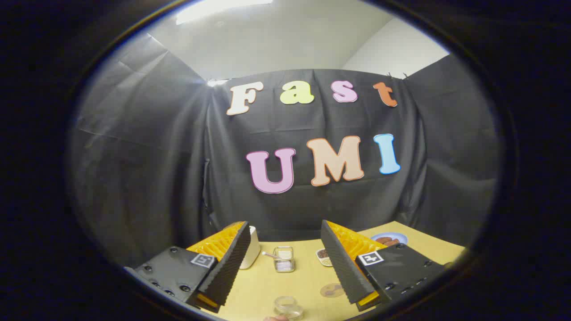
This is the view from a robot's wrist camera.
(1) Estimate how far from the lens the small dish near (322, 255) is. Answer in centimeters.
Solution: 46.0cm.
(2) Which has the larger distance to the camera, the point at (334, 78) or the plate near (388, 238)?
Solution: The point at (334, 78).
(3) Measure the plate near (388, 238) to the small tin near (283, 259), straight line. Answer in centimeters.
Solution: 47.9cm.
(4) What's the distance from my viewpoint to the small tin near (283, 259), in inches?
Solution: 16.2in.
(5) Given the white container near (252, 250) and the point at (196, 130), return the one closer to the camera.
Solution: The white container near (252, 250).
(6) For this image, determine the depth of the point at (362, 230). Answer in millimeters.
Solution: 752mm.
